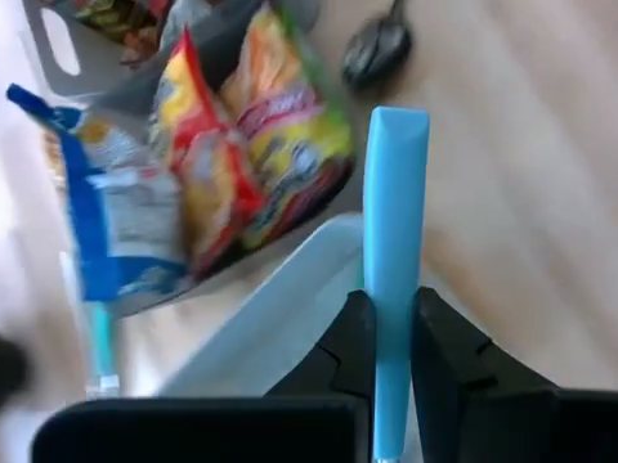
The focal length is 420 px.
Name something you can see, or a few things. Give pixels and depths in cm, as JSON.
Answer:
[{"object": "blue utensil handle", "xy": [394, 219], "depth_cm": 9.3}]

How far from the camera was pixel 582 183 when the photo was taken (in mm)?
238

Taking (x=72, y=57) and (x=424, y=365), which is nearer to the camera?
(x=424, y=365)

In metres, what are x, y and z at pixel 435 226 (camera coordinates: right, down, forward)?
(0.084, -0.003, 0.271)

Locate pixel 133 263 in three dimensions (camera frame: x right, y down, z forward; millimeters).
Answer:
(-82, 15, 203)

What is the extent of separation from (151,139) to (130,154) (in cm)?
6.1

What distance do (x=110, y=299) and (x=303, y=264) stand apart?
10.1 centimetres

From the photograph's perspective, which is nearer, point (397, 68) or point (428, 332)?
point (428, 332)

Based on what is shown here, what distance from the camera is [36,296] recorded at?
1.357 feet

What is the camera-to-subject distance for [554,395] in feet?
0.11

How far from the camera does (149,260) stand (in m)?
0.21

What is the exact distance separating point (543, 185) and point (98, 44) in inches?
13.72

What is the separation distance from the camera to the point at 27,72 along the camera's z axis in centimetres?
43.8

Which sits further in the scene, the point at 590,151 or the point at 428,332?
the point at 590,151

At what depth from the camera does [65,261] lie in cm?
40.2

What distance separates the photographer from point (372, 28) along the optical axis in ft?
0.91

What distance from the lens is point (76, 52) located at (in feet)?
1.09

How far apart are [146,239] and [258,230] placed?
7.4 centimetres
